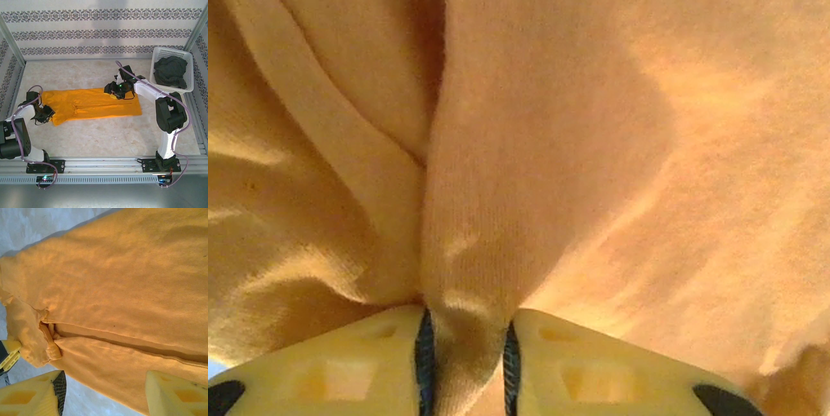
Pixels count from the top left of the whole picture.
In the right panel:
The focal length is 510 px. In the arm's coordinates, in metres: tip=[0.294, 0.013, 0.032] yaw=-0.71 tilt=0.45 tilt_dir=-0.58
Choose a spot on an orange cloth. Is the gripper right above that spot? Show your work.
Orange cloth: at (602, 65)
Spot straight below the gripper: (469, 331)
Error right in the picture ~ 0.030 m
Error up in the picture ~ 0.046 m
Picture right, in the arm's axes = (cos(yaw), sin(yaw)) = (cos(-0.71), sin(-0.71)) = (0.758, -0.652)
Picture up, in the arm's axes = (-sin(yaw), cos(yaw)) = (0.652, 0.758)
Move = error right * picture right + error up * picture up = 0.030 * (0.758, -0.652) + 0.046 * (0.652, 0.758) = (0.053, 0.015) m
Target = tip + move = (0.294, 0.013) + (0.053, 0.015) = (0.347, 0.028) m
Distance to move = sqrt(0.053**2 + 0.015**2) = 0.055 m
Lined up (within 0.02 m)? 0.055 >= 0.02, so no
